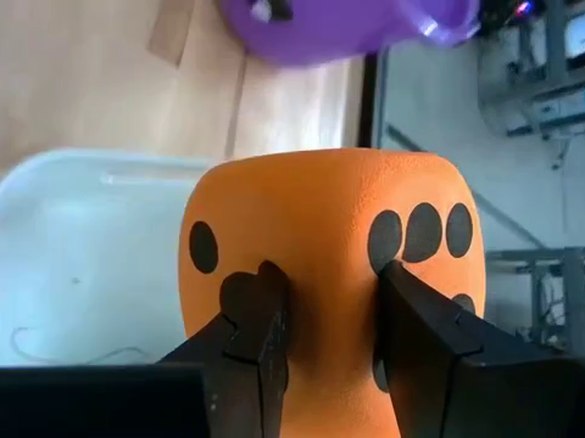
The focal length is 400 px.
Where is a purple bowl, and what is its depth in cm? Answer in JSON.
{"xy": [336, 24], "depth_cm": 23.7}
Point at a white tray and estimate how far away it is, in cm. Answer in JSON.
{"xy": [71, 254], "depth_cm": 20.0}
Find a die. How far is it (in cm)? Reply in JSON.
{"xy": [326, 268], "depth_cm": 8.9}
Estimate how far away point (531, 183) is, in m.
3.643
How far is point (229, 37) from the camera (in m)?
0.290
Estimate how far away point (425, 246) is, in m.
0.107
